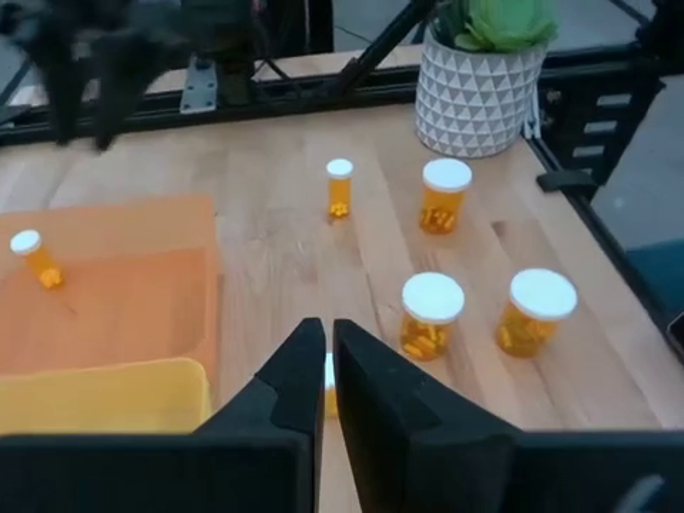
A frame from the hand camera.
Taking x as the pixel column, increasing rightward, which object would argmin over x return: the small-capped bottle located at column 29, row 248 or the small bottle located at column 433, row 292?
the small-capped bottle
When the gripper slides sideways to push the small-capped bottle located at column 29, row 248, which side of the gripper leads, left or right, from the camera's view?
left
Which word, left or right, makes 'the small bottle located at column 433, row 292 is not to the ___ of the gripper' true from the camera's view?
left
